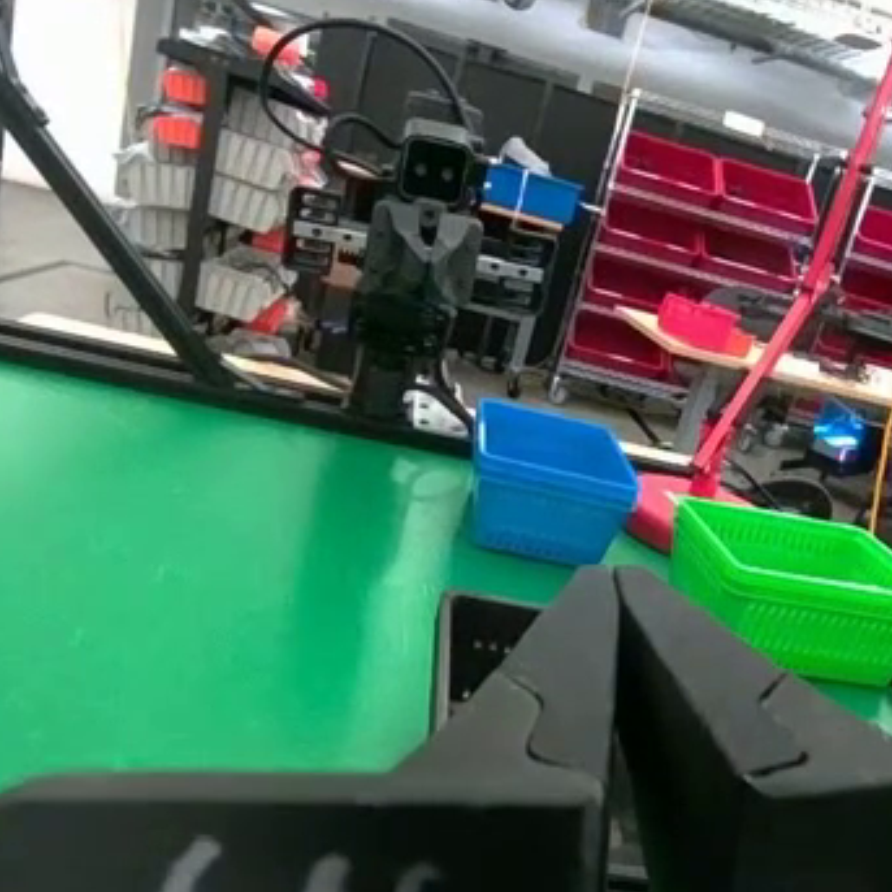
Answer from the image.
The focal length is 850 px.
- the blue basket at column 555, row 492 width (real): 109mm
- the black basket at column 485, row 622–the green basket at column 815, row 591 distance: 218mm
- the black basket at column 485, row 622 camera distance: 377mm
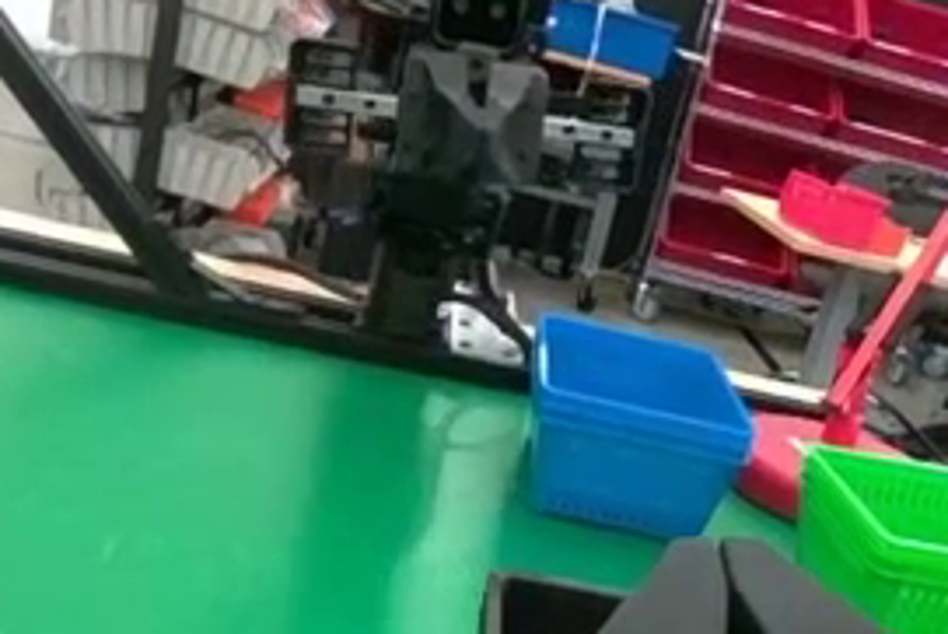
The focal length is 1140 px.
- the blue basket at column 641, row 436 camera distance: 563mm
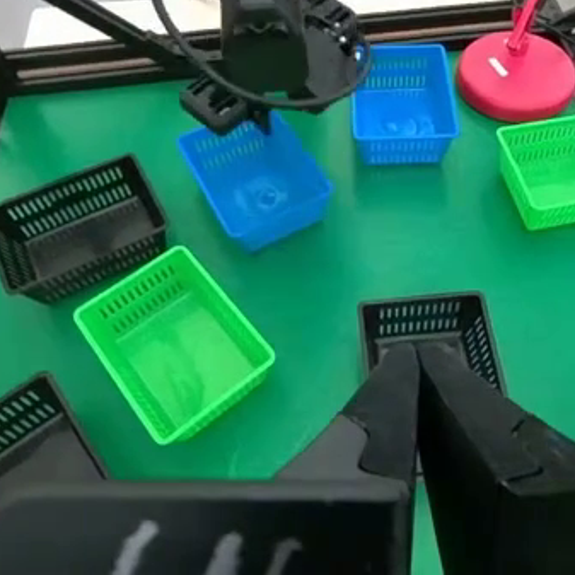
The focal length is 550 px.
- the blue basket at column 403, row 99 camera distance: 686mm
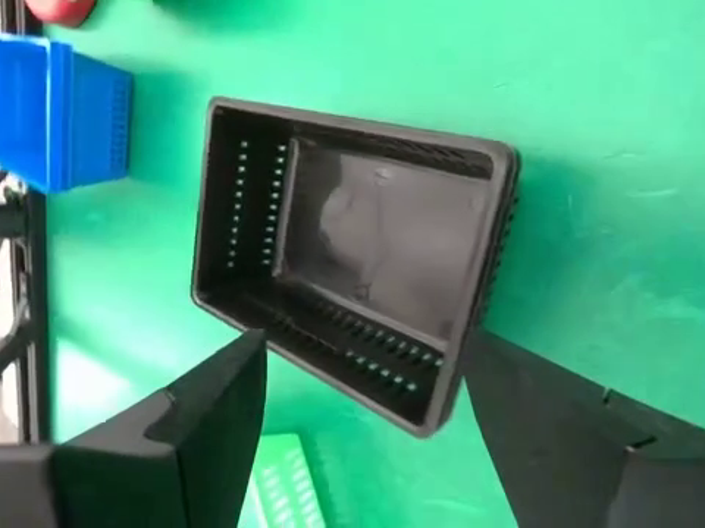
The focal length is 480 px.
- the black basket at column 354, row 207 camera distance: 263mm
